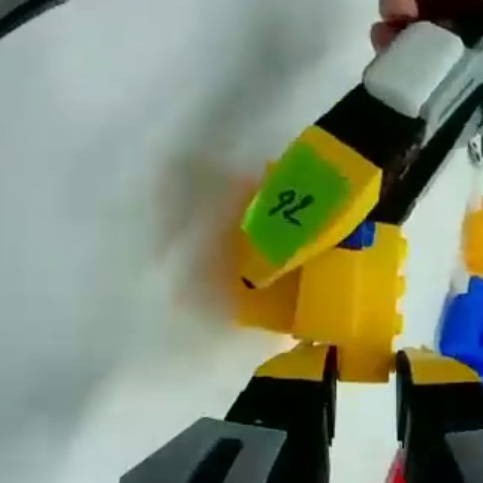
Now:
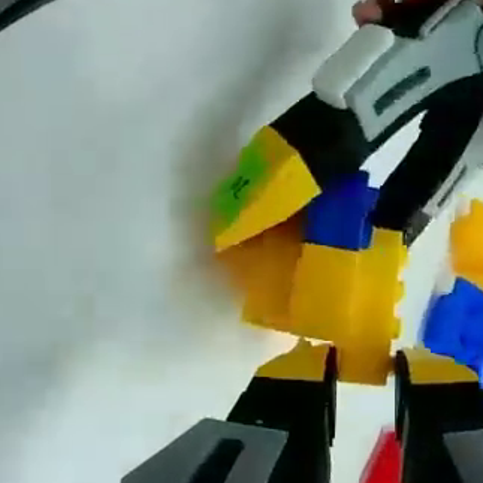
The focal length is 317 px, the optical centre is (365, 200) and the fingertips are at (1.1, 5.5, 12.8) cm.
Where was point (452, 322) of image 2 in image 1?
[470, 321]
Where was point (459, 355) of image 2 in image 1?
[475, 354]
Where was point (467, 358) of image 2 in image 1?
out of view
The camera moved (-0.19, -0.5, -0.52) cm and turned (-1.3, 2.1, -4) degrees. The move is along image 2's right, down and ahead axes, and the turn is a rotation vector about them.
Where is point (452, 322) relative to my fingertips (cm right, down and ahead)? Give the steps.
Match in image 1: (470, 321)
Lens distortion: too large to triangulate
Depth ≈ 35.6 cm
Right of the camera ≈ 10.6 cm
Down from the camera ≈ 14.9 cm
Offset = (right, down, depth) − fingertips = (10.6, 14.9, 35.6) − (1.1, 5.5, 12.8) = (9.5, 9.4, 22.8) cm
Between the fingers? no
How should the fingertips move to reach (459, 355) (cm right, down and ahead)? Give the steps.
Match in image 1: (475, 354)
Lens distortion: too large to triangulate
Depth ≈ 33.5 cm
Right of the camera ≈ 11.3 cm
Down from the camera ≈ 18.6 cm
Offset = (right, down, depth) − fingertips = (11.3, 18.6, 33.5) − (1.1, 5.5, 12.8) = (10.2, 13.1, 20.7) cm
Between the fingers? no
